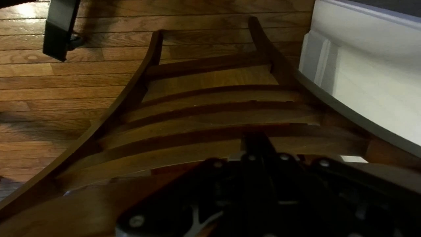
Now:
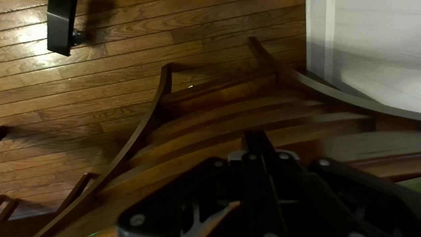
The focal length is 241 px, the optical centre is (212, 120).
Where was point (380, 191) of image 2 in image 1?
on the gripper
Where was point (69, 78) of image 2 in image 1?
[62, 75]
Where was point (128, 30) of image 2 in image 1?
[127, 39]
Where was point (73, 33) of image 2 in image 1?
[71, 37]
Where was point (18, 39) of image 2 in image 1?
[11, 31]
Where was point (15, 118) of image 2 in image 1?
[3, 104]
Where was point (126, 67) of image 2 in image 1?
[121, 73]
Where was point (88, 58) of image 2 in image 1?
[83, 59]
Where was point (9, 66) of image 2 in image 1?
[0, 56]
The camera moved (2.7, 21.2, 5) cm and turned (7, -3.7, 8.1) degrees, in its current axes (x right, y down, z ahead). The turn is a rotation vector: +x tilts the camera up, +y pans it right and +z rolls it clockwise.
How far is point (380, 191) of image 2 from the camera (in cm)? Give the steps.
In image 1: it moves with the camera, so can't triangulate
Depth ≈ 10.0 cm
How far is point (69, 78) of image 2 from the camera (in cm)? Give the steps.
In image 1: (62, 75)
Lens distortion: small
With the camera's turn undone = (62, 75) rotated by (-7, 3.7, -8.1) degrees = (82, 125)
Disparity in y = 125 - 78 = 47 px
Pixels from centre = 125 - 120 = 5 px
Depth = (focal length × move down - pixels from centre × move ahead) / disparity = (241 × 21.2 - 5 × 5) / 47 = (5109.2 - 25) / 47 = 5084.2 / 47 = 108.2 cm
